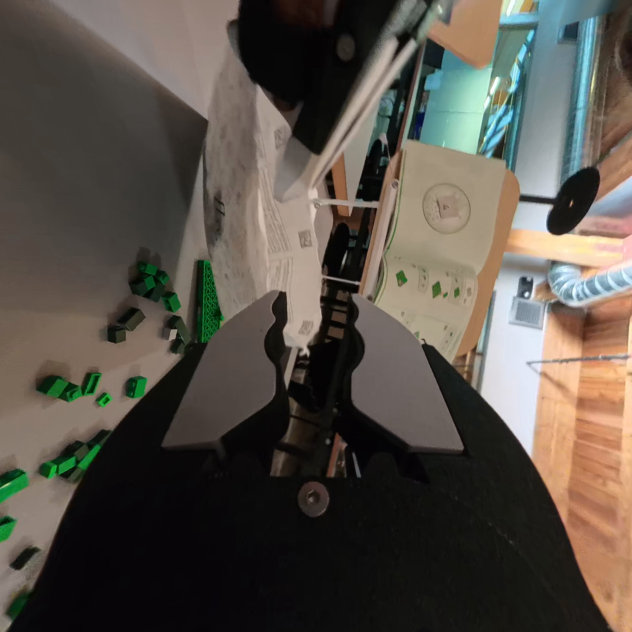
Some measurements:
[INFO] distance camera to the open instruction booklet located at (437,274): 45.2 centimeters
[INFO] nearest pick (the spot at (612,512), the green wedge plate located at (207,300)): the green wedge plate located at (207,300)
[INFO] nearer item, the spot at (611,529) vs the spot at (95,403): the spot at (95,403)
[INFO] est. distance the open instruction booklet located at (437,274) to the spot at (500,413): 393.6 centimeters
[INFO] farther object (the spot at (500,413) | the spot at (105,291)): the spot at (500,413)
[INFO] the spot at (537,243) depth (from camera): 253.9 centimeters
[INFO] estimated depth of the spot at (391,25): 7.2 centimeters
